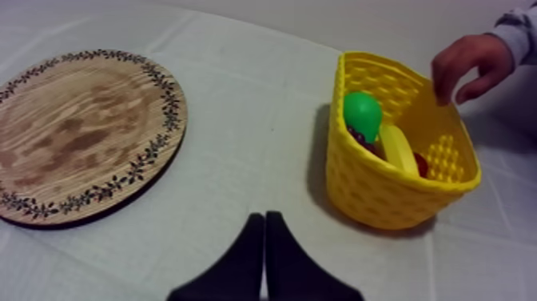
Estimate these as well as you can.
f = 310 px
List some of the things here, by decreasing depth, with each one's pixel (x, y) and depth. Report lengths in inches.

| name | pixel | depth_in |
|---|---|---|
| green toy fruit | [361, 112] | 15.3 |
| red toy fruit | [423, 168] | 14.5 |
| yellow toy banana | [395, 147] | 13.8 |
| round wooden board | [81, 133] | 12.4 |
| yellow basket | [363, 186] | 11.1 |

